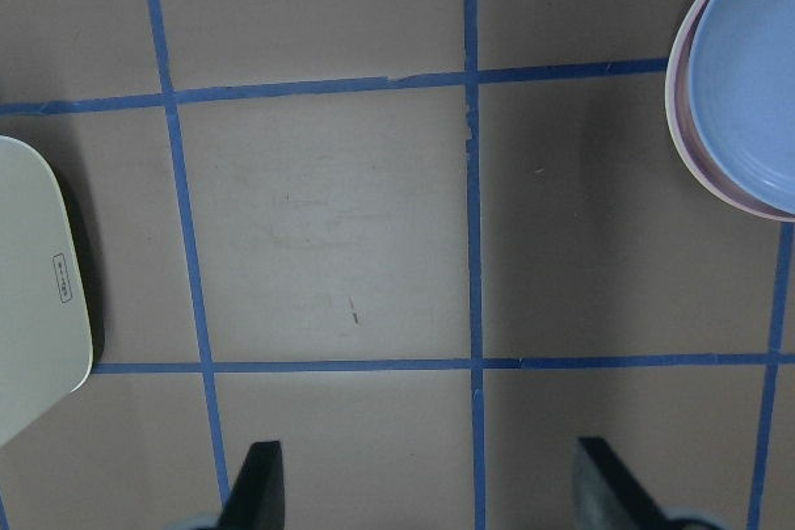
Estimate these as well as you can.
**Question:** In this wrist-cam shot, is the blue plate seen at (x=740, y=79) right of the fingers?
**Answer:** Yes

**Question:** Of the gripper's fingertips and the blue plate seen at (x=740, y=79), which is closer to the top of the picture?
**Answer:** The blue plate seen at (x=740, y=79).

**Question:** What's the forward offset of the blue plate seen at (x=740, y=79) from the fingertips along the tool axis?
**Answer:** About 296 millimeters.

